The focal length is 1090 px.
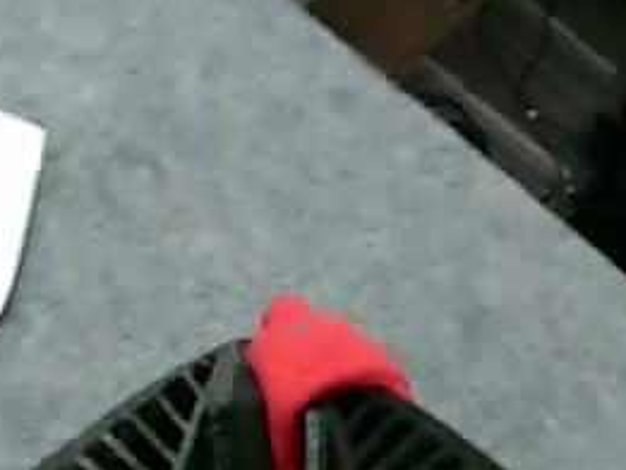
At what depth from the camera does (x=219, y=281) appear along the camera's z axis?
42.0 centimetres

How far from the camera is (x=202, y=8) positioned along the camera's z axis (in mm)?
476

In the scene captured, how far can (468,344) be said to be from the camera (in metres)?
0.456

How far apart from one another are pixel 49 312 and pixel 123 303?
0.028 meters

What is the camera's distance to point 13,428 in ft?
1.188

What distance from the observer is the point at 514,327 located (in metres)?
0.470

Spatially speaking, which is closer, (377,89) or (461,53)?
(377,89)

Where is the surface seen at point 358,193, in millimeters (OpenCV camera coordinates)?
(20, -18, 468)

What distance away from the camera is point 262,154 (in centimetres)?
45.5

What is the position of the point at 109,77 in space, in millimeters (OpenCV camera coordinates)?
(-83, -64, 442)

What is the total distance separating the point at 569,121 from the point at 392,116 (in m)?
1.054

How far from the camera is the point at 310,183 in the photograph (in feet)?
1.506

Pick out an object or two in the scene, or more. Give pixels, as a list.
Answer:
- red shirt [303, 356]

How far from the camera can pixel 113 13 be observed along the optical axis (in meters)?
0.457

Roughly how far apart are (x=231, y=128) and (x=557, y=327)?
16.7 cm

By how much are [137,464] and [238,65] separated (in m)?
0.374

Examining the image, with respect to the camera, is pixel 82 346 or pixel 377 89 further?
pixel 377 89
